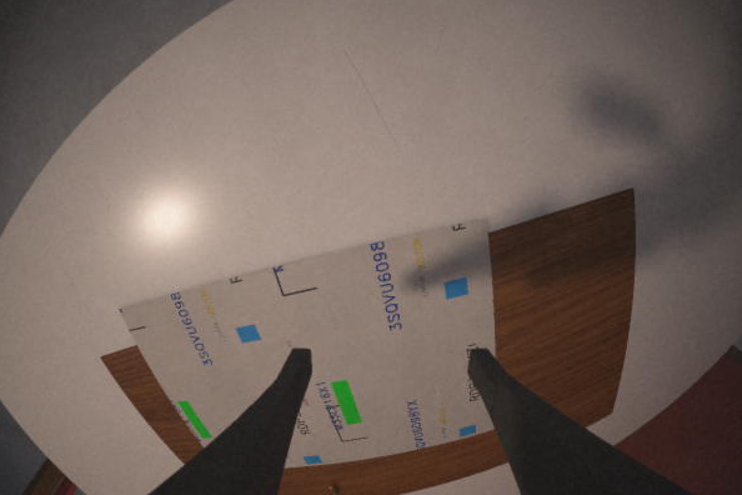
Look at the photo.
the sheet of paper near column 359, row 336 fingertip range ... 0.09 m
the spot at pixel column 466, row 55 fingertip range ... 0.19 m
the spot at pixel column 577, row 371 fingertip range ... 0.23 m
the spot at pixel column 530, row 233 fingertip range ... 0.14 m
